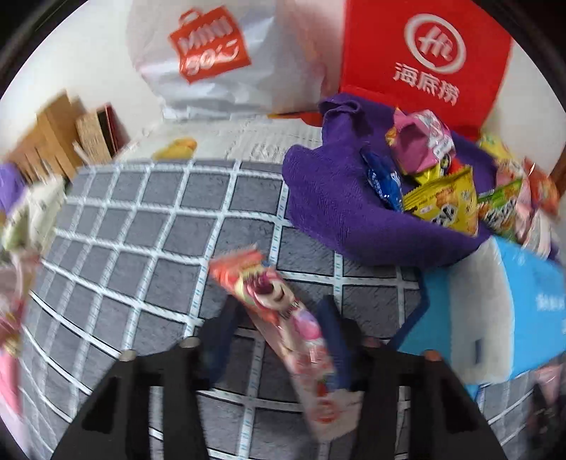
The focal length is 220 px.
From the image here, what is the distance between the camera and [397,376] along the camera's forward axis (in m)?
0.057

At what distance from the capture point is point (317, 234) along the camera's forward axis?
0.142m

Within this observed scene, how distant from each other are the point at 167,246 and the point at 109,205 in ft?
0.302

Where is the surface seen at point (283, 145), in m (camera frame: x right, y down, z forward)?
(0.004, -0.103, 0.207)

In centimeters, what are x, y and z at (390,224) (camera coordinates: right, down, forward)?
(6.1, -1.2, 10.9)

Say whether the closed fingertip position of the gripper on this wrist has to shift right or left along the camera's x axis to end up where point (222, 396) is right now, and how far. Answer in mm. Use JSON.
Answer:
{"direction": "left", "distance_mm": 31}

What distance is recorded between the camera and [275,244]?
0.143m

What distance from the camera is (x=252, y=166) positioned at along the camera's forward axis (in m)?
0.172

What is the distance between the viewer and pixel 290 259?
0.454 feet

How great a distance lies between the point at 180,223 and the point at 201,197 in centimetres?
2.6

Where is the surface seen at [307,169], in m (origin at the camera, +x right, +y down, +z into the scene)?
(0.016, -0.045, 0.122)

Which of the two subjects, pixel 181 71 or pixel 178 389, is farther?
pixel 181 71

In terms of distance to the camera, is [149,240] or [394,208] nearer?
[394,208]

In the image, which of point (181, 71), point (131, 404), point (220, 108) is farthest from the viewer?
point (220, 108)

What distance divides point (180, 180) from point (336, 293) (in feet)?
0.495

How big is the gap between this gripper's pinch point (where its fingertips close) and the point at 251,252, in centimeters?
3.5

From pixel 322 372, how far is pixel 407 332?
6.2 centimetres

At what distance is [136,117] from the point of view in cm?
40.3

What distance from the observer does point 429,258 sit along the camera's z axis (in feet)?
0.378

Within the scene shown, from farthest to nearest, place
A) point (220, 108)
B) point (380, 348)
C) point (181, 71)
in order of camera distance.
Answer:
point (220, 108), point (181, 71), point (380, 348)

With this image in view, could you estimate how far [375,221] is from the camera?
0.111 meters

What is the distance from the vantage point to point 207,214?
154mm

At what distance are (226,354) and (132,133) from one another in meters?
0.649

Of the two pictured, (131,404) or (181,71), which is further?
(181,71)

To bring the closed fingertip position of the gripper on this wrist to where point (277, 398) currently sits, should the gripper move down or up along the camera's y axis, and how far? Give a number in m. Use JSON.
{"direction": "down", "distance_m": 0.046}

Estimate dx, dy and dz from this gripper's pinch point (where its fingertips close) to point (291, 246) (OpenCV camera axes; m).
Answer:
(0.008, -0.035, 0.012)

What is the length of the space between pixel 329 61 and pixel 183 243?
34.3 cm
